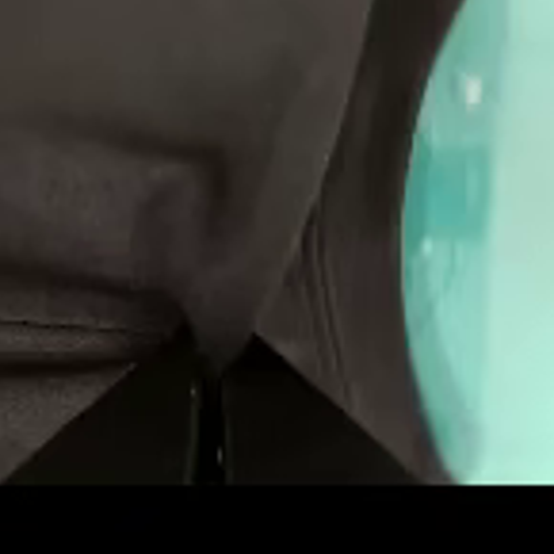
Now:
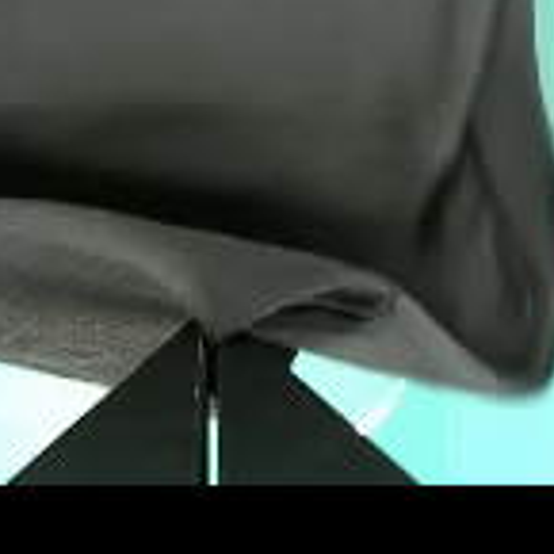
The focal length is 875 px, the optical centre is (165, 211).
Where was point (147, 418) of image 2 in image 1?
on the gripper
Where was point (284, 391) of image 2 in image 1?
on the gripper
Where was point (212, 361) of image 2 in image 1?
on the gripper
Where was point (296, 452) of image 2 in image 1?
on the gripper
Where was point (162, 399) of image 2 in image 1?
on the gripper
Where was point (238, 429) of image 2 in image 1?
on the gripper
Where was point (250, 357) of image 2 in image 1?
on the gripper
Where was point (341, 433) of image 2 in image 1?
on the gripper
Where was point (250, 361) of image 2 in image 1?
on the gripper
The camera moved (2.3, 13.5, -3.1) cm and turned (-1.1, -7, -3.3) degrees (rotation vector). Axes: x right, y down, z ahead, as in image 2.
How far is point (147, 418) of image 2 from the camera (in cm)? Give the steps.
In image 1: it moves with the camera, so can't triangulate
Estimated depth ≈ 12.0 cm
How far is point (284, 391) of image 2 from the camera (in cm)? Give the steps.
In image 1: it moves with the camera, so can't triangulate
Estimated depth ≈ 12.8 cm
